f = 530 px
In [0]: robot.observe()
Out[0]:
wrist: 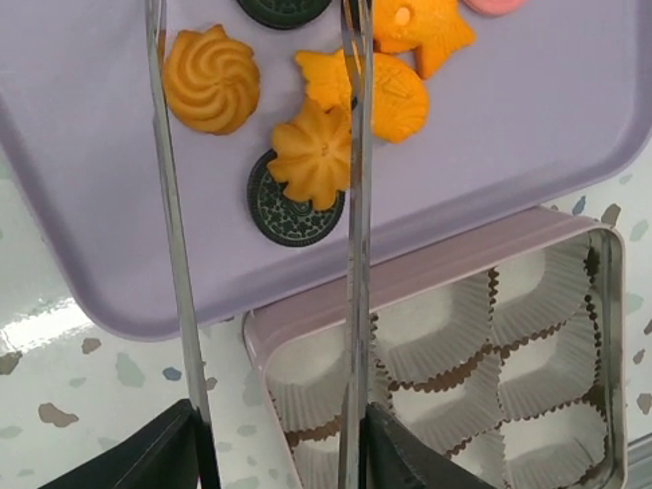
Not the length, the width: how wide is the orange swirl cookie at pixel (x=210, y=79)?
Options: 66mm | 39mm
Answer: 39mm
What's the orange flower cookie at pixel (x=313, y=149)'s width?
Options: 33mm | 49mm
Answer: 33mm
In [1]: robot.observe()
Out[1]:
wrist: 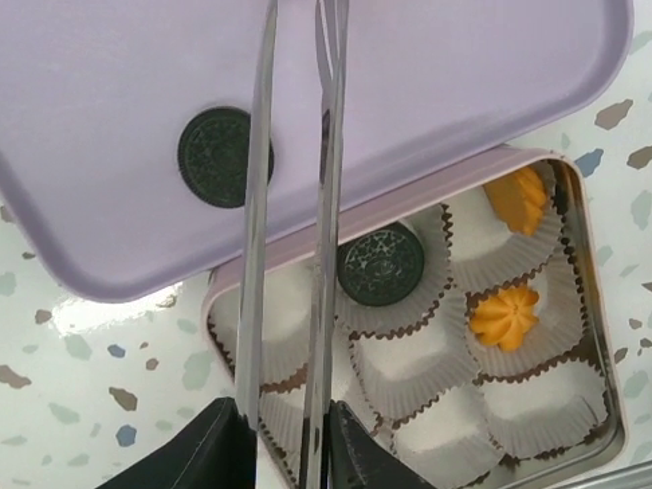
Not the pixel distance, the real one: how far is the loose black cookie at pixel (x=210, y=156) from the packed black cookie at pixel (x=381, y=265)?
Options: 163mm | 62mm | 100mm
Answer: 100mm
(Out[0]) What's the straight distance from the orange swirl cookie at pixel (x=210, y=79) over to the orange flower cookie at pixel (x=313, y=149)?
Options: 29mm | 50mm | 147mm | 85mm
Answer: 50mm
